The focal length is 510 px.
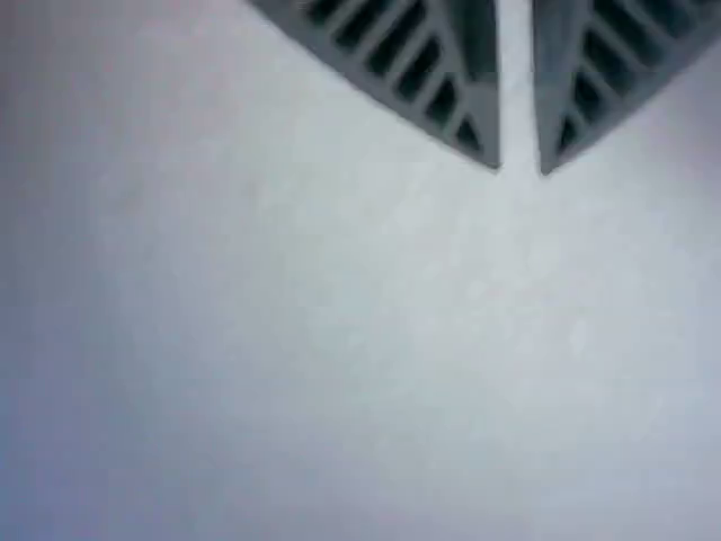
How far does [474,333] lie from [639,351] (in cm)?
6.3

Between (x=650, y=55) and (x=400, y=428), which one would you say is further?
(x=400, y=428)

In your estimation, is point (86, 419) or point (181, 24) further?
point (181, 24)

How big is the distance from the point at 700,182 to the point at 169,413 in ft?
0.77

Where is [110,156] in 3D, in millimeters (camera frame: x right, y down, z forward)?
(-89, -40, 193)

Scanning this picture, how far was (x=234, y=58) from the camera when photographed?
0.22 metres

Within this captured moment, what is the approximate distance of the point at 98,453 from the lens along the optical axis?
5.95 inches

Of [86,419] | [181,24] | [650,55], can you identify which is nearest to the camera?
[650,55]

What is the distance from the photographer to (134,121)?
0.20m

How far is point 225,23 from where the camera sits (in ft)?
0.74

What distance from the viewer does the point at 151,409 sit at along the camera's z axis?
0.16 metres

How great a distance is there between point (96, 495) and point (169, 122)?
13.4 cm

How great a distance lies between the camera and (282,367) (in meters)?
0.17

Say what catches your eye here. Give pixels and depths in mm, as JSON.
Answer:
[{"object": "white paper", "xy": [339, 361], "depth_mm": 173}]

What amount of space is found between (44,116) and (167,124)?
4.5 centimetres

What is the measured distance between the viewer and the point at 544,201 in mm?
212

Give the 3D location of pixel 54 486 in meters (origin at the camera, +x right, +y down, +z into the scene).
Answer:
(-0.084, 0.063, 0.146)

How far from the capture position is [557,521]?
161 millimetres
